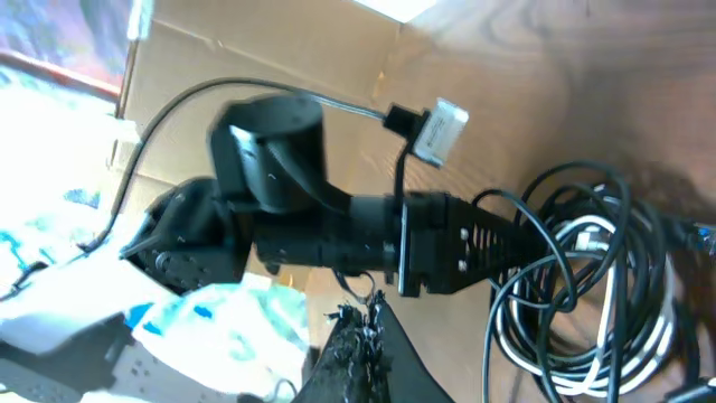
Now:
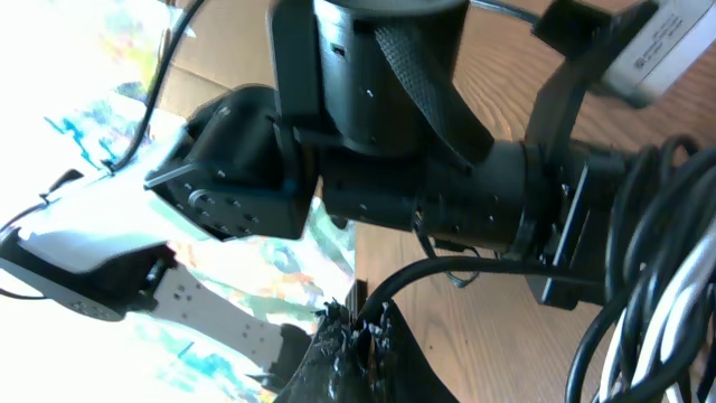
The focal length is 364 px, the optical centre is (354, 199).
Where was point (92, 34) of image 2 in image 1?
[40, 148]
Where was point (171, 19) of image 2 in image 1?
[120, 130]
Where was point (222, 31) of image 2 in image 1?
[168, 137]
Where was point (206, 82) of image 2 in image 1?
[153, 181]
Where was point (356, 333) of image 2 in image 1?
on the gripper
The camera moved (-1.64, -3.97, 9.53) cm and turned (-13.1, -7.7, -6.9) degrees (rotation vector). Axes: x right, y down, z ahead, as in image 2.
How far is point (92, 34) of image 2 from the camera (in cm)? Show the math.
In image 1: (40, 148)
Lens distortion: small
With the camera's turn undone = (40, 148) rotated by (13.1, 7.7, 6.9) degrees = (112, 34)
Disparity in x = 112 - 92 = 20 px
Pixels from centre = 112 - 354 = -242 px
Depth = (focal length · move right - pixels from centre · move ahead) / disparity = (364 · (-1.64) - (-242) · 9.53) / 20 = (-596.96 - (-2306.26)) / 20 = 1709.3 / 20 = 85.5 cm
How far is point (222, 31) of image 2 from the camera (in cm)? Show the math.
In image 1: (168, 137)
Lens distortion: small
With the camera's turn undone = (168, 137) rotated by (13.1, 7.7, 6.9) degrees = (229, 33)
Disparity in x = 229 - 222 = 7 px, too small to triangulate
Depth ≈ 85.1 cm
